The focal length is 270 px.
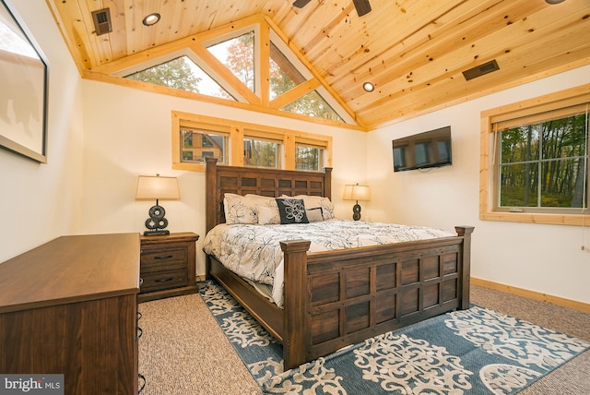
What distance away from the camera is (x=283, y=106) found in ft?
14.4

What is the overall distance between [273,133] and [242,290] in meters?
2.58

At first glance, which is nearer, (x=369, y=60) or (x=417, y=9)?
(x=417, y=9)

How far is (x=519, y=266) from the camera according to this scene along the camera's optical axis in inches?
123

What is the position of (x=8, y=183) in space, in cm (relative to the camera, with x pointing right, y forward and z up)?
(-141, 132, 7)

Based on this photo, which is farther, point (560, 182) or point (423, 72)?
point (423, 72)

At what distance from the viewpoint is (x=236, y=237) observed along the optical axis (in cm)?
263

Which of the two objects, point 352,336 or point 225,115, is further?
point 225,115

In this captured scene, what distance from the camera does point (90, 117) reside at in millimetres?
3100

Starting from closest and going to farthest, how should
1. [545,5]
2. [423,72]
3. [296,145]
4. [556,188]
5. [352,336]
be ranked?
[352,336], [545,5], [556,188], [423,72], [296,145]

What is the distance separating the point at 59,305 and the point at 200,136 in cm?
329

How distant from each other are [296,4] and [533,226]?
3.57m

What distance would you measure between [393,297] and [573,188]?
2419 millimetres

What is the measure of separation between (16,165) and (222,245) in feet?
6.00

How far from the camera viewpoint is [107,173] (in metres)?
3.17

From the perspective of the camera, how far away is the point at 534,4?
2.54m

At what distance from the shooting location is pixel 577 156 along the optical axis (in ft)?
9.24

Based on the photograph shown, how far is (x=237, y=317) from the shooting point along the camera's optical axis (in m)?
2.46

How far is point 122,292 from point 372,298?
1725 mm

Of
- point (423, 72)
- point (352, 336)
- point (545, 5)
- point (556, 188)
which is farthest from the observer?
point (423, 72)

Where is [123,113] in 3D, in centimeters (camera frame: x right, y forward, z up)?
(-209, 327, 103)

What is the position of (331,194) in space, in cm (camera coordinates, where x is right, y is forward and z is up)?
(65, 476, 6)

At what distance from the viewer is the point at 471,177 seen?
11.8ft
